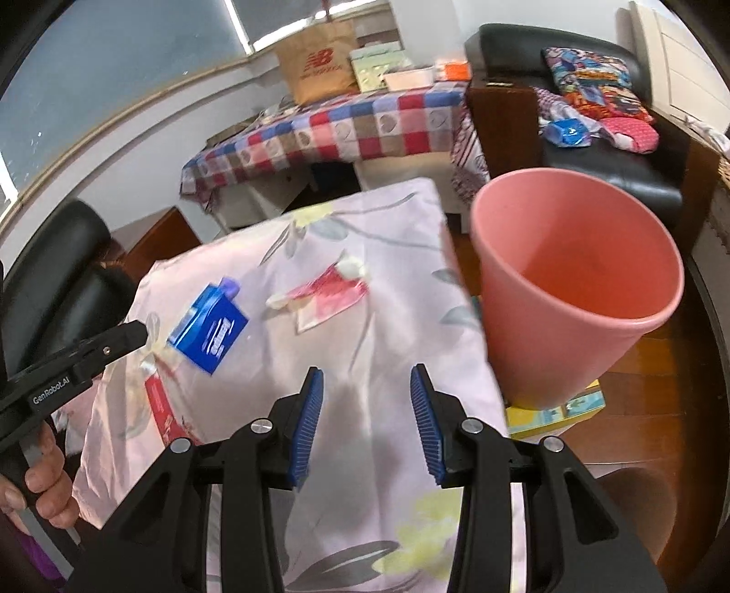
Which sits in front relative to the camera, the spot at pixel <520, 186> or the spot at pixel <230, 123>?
spot at pixel <520, 186>
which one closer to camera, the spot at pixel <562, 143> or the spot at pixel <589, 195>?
spot at pixel <589, 195>
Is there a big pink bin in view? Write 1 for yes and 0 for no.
1
